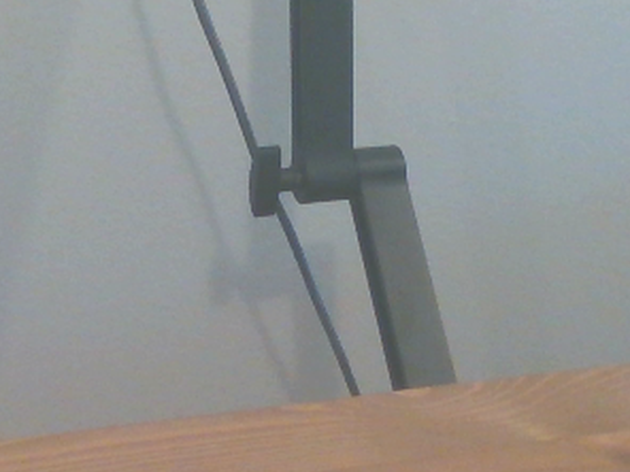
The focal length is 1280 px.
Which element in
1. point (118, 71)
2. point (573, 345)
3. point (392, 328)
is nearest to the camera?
point (392, 328)

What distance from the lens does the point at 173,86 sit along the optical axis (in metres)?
0.716

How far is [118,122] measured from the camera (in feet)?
2.348

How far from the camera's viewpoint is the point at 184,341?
800mm

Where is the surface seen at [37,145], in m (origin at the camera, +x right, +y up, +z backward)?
(-0.153, 0.050, -0.706)

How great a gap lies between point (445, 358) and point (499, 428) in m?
0.069

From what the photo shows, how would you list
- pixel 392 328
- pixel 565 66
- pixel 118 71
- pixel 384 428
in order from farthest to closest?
pixel 565 66 > pixel 118 71 > pixel 392 328 > pixel 384 428

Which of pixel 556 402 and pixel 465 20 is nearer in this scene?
pixel 556 402

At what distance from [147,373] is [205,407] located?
0.163 feet

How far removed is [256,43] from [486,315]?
26.4 centimetres

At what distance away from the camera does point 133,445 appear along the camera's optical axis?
46.9cm

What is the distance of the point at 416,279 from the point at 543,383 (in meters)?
0.081

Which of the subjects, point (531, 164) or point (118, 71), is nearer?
point (118, 71)

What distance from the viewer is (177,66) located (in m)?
0.712

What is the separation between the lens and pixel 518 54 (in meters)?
0.773

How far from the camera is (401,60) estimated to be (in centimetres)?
75.0

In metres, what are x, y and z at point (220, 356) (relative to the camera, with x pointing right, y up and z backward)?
(-0.060, -0.076, -0.815)

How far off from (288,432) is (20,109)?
11.58 inches

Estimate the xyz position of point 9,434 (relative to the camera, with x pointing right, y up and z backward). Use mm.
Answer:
(-188, -123, -792)

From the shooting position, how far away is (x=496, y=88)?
0.780 meters

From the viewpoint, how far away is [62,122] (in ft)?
2.312

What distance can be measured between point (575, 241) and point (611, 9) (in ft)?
0.527

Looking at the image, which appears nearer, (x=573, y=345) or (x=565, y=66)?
(x=565, y=66)
